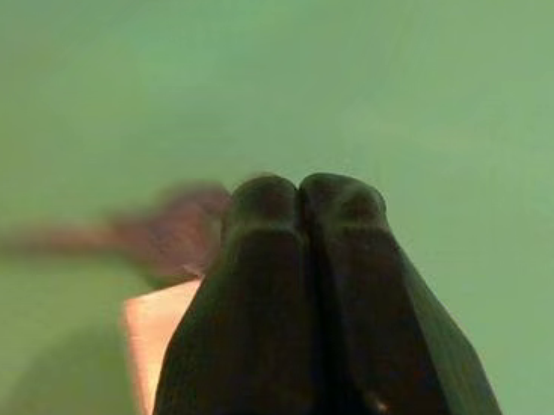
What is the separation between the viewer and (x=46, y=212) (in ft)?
0.516

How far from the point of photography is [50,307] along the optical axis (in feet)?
0.460

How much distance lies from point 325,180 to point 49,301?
0.258 ft

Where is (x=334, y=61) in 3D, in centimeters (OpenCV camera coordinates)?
(1.7, -4.4, 18.3)

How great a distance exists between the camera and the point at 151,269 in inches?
5.68

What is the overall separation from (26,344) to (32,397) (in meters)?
0.012

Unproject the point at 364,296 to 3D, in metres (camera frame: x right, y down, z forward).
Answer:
(0.009, 0.009, 0.066)

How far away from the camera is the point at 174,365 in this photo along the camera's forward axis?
66 mm

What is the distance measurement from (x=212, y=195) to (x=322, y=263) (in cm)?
8.5

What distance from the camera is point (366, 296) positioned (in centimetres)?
6.6

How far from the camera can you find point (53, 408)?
0.126 metres

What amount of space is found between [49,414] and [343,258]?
3.28 inches

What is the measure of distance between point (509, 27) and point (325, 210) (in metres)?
0.132

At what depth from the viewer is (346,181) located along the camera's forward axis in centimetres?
9.5

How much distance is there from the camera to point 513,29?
7.32 inches

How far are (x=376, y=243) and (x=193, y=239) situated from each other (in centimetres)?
8.1

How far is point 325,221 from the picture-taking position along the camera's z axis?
81mm

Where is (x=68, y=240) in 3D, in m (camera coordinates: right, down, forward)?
(-0.051, 0.008, 0.151)
